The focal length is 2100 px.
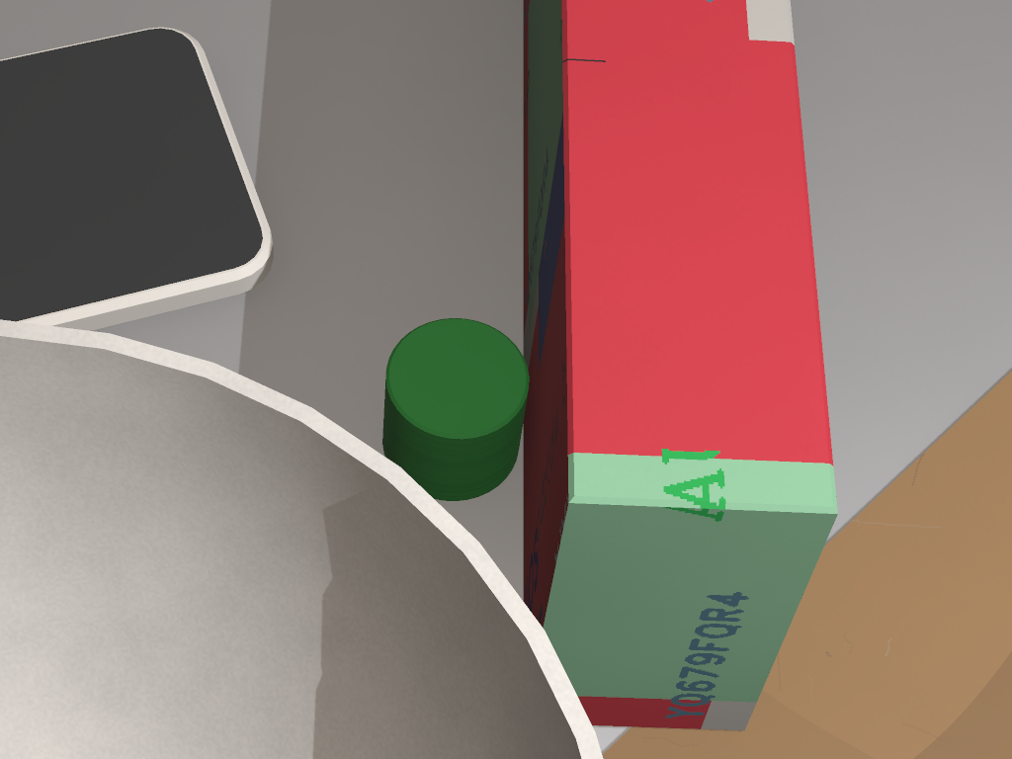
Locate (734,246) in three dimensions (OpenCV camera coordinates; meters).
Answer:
(0.037, -0.022, 0.340)

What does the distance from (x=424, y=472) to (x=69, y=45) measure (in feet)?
0.427

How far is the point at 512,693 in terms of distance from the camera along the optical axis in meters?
0.313

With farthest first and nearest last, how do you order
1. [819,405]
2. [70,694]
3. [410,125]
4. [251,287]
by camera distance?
[410,125], [251,287], [70,694], [819,405]

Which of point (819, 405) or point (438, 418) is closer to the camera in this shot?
point (819, 405)

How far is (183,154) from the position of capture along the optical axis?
0.438m

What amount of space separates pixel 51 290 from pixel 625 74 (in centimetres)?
13.0

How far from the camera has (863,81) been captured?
47.4 cm

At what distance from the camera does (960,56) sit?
0.481m

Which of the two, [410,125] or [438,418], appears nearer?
[438,418]

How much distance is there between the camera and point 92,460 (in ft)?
1.124

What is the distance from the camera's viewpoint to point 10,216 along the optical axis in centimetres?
42.6

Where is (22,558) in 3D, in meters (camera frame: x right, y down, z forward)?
(-0.082, 0.030, 0.354)

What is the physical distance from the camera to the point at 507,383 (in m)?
0.394

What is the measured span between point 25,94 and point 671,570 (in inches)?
7.60

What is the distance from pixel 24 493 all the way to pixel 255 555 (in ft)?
0.132

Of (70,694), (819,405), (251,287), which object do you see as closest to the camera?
(819,405)

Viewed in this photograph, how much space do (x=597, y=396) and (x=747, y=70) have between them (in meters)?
0.073

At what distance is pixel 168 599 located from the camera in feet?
1.161

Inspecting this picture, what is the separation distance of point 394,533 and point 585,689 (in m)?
0.064

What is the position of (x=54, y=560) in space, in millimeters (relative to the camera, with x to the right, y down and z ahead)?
(-76, 31, 354)

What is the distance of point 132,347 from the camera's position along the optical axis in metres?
0.325

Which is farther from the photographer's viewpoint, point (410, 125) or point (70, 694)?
point (410, 125)
